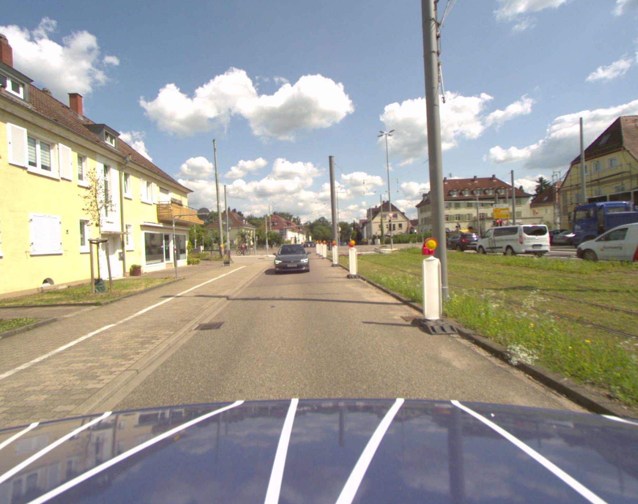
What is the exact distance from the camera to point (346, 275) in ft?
47.5

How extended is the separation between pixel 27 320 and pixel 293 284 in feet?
26.3

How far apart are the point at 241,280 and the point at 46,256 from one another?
732 cm

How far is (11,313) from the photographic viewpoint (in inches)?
301

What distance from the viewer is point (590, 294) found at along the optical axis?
9.18m

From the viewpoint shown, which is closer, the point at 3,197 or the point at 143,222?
the point at 3,197

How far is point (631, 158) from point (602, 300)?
107 feet

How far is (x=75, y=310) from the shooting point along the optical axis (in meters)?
7.80

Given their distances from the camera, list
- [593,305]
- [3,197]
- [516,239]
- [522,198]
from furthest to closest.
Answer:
[522,198] → [516,239] → [3,197] → [593,305]

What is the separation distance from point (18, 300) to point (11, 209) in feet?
9.77

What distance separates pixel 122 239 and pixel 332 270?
11.2 m

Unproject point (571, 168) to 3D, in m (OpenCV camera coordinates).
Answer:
(27.35, -9.23, 36.23)

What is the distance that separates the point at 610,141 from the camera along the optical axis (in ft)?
110

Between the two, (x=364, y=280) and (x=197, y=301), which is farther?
(x=364, y=280)

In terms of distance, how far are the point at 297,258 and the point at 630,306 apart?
11196 millimetres

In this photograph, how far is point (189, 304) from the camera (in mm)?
8720

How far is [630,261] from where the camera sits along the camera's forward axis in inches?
530

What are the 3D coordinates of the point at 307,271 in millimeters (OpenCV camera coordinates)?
(-709, 1025, 16594)

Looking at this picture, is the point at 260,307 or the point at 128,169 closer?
the point at 260,307

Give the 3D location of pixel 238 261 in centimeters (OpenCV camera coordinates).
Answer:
(-769, 87, 2864)

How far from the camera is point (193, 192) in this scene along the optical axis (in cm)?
2599

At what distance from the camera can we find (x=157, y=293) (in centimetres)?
1055

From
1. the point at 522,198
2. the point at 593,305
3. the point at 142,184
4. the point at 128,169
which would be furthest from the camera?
the point at 522,198
